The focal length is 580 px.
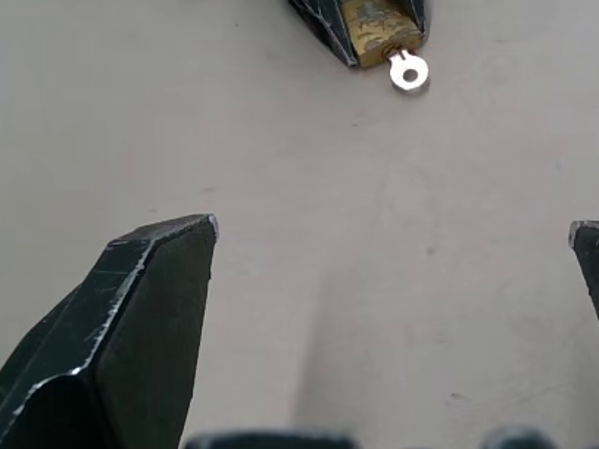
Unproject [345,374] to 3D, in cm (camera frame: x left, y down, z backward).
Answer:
(-1.2, 3.8, -14.9)

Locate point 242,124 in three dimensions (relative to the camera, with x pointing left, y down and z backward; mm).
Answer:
(18, -32, -188)

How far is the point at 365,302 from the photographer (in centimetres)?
15.7

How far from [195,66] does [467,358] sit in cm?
13.0

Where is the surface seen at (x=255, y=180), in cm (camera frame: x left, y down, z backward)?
(1.3, -1.4, -17.8)

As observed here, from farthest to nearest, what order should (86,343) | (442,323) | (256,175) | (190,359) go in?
1. (256,175)
2. (442,323)
3. (190,359)
4. (86,343)

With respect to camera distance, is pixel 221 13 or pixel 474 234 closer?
pixel 474 234

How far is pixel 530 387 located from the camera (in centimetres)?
14.0

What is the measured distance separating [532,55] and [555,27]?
15mm

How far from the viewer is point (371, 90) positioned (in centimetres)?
18.6

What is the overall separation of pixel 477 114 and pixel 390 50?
36mm

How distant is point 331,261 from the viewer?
16.3 centimetres

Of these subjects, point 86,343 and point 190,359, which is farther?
point 190,359

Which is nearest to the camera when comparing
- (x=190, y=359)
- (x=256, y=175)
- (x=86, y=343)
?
(x=86, y=343)

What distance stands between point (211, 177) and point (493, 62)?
9.8cm

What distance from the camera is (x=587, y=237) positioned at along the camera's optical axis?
0.095 meters

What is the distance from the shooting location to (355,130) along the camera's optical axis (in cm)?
18.0

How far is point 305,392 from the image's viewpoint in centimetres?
14.9

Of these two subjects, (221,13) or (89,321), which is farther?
(221,13)

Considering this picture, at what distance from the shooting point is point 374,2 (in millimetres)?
196

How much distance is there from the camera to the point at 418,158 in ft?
0.567

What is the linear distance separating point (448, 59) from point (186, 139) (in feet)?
0.293

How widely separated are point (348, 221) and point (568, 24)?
102mm
